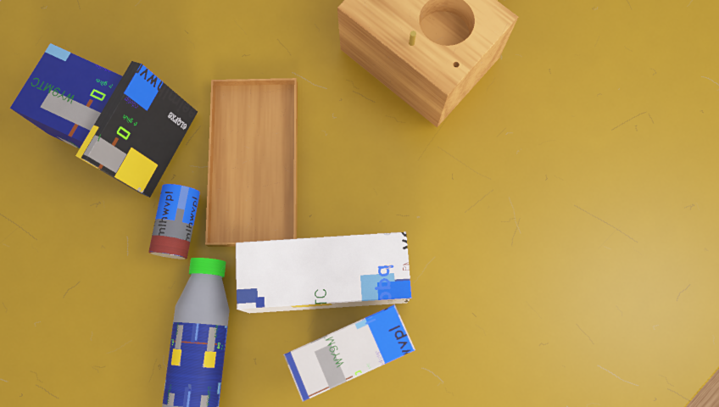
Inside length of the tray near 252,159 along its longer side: 0.15 m
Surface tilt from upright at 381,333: 90 degrees
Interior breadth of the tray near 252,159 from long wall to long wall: 0.08 m
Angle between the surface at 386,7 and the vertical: 90 degrees
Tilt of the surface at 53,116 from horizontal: 0 degrees
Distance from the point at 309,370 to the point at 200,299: 0.18 m
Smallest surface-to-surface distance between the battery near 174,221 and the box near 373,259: 0.05 m
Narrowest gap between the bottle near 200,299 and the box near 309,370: 0.07 m
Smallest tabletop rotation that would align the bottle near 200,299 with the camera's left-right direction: 86 degrees
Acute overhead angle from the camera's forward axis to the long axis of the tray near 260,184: 1 degree
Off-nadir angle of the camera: 13 degrees
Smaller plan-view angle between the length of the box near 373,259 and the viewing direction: 88 degrees
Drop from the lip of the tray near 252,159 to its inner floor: 0.01 m
